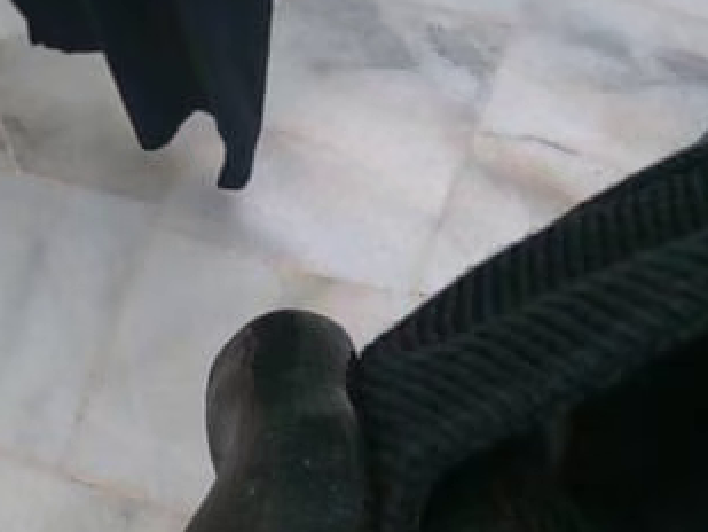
Any idea how far the surface at [244, 44] is from the surface at [271, 251]?
About 25 cm.
What's the depth to the surface at [244, 44]?
About 68 cm.
For this image, determine the depth of the surface at [271, 251].
About 88 cm.
the surface at [367, 76] further than 210 cm from cam
(yes/no)
No.
